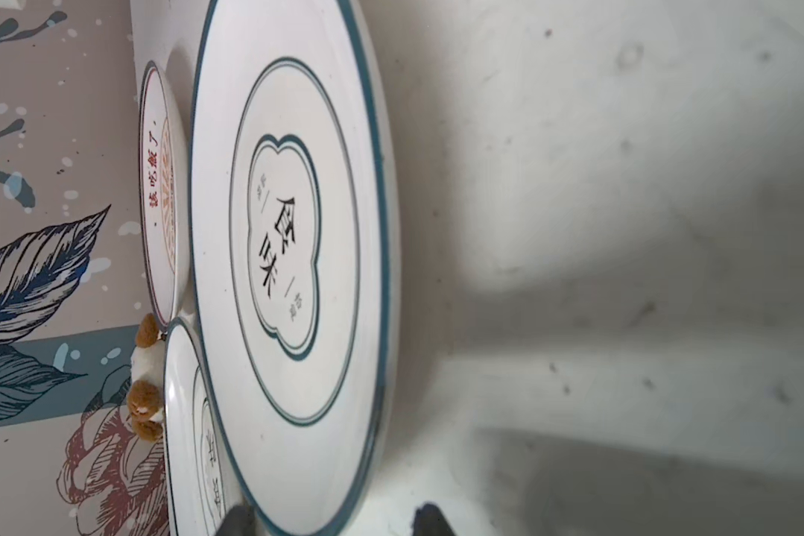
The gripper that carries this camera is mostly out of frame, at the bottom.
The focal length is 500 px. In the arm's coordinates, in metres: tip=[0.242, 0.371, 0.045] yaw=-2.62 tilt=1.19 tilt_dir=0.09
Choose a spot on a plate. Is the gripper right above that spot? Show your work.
Plate: pixel (292, 166)
Where the gripper would land: (456, 490)
Error right in the picture ~ -0.074 m
Error up in the picture ~ 0.069 m
Picture right, in the arm's axes = (cos(yaw), sin(yaw)) = (cos(-2.62), sin(-2.62)) = (-0.867, -0.498)
Picture up, in the arm's axes = (-sin(yaw), cos(yaw)) = (0.498, -0.867)
Move = error right * picture right + error up * picture up = -0.074 * (-0.867, -0.498) + 0.069 * (0.498, -0.867) = (0.099, -0.023) m
Goal = tip + move = (0.242, 0.371) + (0.099, -0.023) = (0.341, 0.348) m
Distance to move = sqrt(0.099**2 + (-0.023)**2) = 0.102 m
Lined up (within 0.02 m)? 0.102 >= 0.02, so no
